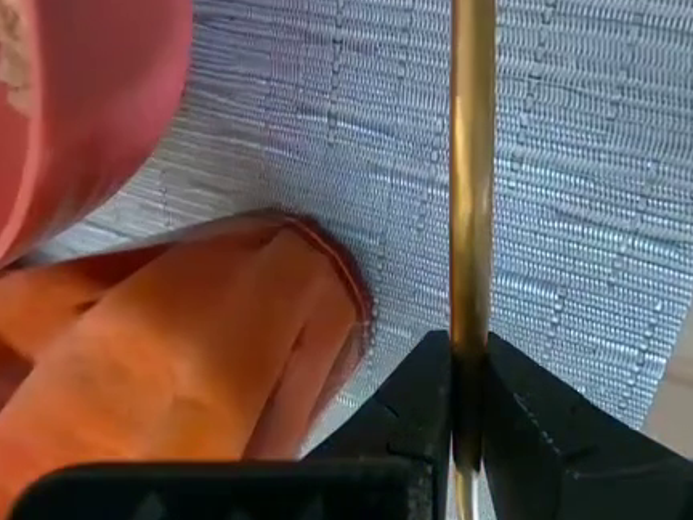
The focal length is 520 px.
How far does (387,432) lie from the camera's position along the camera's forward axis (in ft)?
0.21

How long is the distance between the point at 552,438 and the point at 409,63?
0.341ft

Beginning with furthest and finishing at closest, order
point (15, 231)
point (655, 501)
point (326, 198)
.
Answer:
1. point (326, 198)
2. point (15, 231)
3. point (655, 501)

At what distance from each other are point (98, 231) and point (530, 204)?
0.17 meters

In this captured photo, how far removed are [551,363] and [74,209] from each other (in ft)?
0.42

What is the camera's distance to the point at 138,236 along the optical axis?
0.683 feet

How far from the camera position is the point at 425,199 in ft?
0.48

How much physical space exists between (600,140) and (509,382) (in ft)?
0.24

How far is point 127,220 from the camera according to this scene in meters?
0.21

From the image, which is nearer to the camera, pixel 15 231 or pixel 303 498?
pixel 303 498

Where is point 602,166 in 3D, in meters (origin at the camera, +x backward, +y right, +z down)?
(-0.120, 0.062, -0.023)

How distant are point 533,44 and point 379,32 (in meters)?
0.04

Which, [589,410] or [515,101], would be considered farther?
[515,101]

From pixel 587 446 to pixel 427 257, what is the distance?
0.10m

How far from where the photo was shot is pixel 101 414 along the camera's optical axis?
113 millimetres

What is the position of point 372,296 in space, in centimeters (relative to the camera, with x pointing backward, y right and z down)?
(-16.6, 0.9, 1.1)

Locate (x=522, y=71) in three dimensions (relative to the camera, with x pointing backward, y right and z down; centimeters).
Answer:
(-12.1, 4.2, -4.6)

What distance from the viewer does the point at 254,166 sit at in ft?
0.56

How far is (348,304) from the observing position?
0.511 feet

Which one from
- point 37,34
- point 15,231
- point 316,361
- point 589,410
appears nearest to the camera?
point 589,410

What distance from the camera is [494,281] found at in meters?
0.14

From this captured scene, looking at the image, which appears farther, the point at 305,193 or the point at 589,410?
the point at 305,193

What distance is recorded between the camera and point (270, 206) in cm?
17.2
